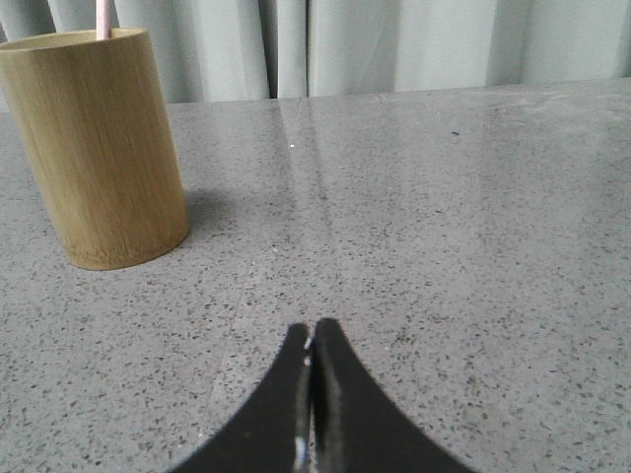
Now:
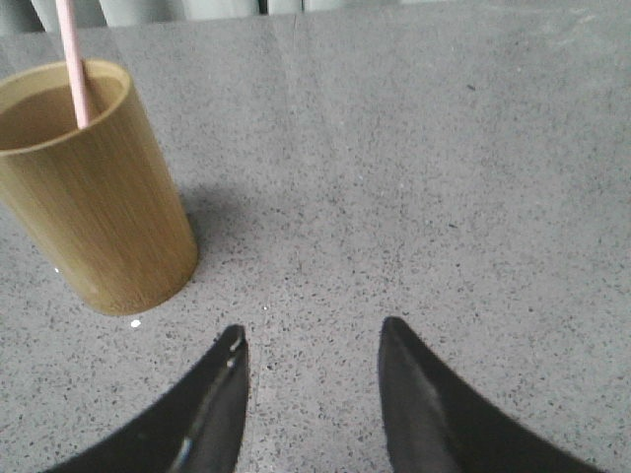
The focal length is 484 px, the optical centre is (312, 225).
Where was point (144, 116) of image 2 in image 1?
[155, 65]
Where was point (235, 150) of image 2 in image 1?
[235, 169]
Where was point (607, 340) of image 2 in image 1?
[598, 282]
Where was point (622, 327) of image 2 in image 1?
[612, 274]
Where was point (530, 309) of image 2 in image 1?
[517, 263]
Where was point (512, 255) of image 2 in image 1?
[497, 229]
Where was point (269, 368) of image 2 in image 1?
[248, 304]
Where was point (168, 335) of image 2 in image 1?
[148, 283]
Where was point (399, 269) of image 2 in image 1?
[386, 238]
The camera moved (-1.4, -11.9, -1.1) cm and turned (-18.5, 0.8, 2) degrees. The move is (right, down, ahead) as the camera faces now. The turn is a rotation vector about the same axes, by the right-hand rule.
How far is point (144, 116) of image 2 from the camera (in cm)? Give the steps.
In image 1: (155, 65)
Lens distortion: small
Corrected for the turn = (155, 65) rotated by (18.5, -0.8, -2) degrees = (108, -131)
Parallax in y = -131 − 116 = -247 px
Pixels from centre = -131 − 225 = -356 px
Depth = (focal length × move down − pixels from centre × move ahead) / parallax = (484 × (-11.9) − (-356) × (-1.1)) / (-247) = (-5759.6 − 391.6) / (-247) = -6151.2 / (-247) = 24.9 cm
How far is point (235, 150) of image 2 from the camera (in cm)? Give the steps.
In image 1: (235, 169)
Lens distortion: small
Corrected for the turn = (235, 169) rotated by (18.5, -0.8, -2) degrees = (215, 1)
Parallax in y = 1 − 150 = -149 px
Pixels from centre = 1 − 225 = -224 px
Depth = (focal length × move down − pixels from centre × move ahead) / parallax = (484 × (-11.9) − (-224) × (-1.1)) / (-149) = (-5759.6 − 246.4) / (-149) = -6006 / (-149) = 40.3 cm
